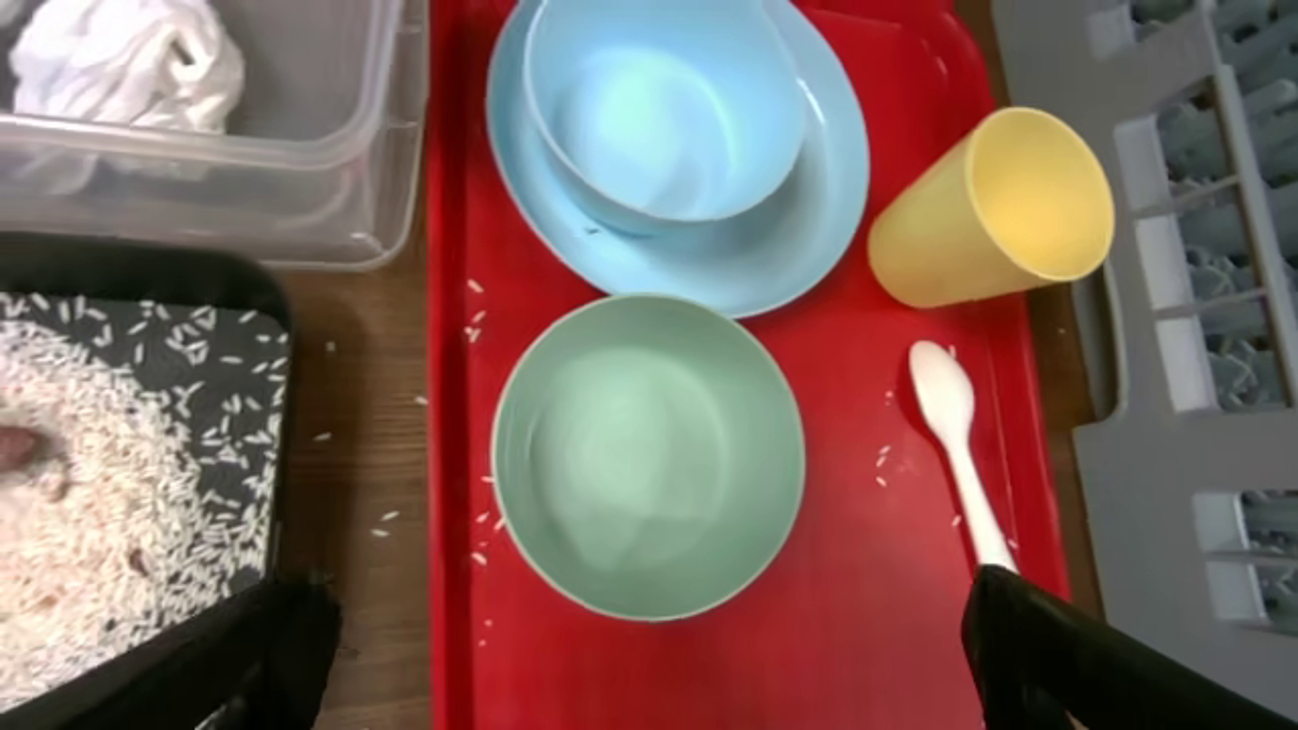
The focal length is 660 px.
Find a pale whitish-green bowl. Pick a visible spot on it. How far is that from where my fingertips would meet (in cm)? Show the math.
Where the fingertips would meet: at (642, 600), depth: about 9.5 cm
Pale whitish-green bowl: at (645, 457), depth: about 28.4 cm
Forward = object depth - fingertip depth = 28.4 - 9.5 = 18.9 cm
Right of the fingertips: about 0.0 cm
Down from the fingertips: about 0.5 cm
Distance = sqrt(forward^2 + right^2 + down^2) = sqrt(18.9^2 + 0.0^2 + 0.5^2) = 18.9 cm
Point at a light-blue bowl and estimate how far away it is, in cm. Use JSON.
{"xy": [660, 102], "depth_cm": 31.7}
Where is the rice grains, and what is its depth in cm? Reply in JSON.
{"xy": [122, 467], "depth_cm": 23.0}
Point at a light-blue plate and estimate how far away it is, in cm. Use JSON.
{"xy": [832, 185], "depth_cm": 32.7}
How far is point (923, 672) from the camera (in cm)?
30.6
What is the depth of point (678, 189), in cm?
31.1
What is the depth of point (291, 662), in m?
0.085
